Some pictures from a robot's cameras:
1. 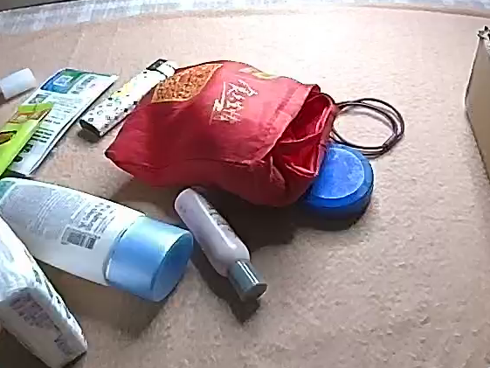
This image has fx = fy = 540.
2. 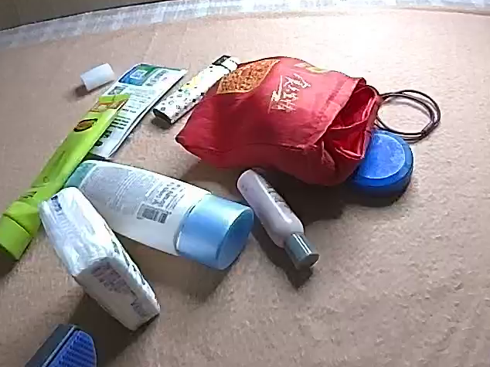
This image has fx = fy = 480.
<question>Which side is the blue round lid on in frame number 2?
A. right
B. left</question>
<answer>A.</answer>
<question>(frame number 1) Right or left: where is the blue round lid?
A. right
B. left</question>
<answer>A.</answer>
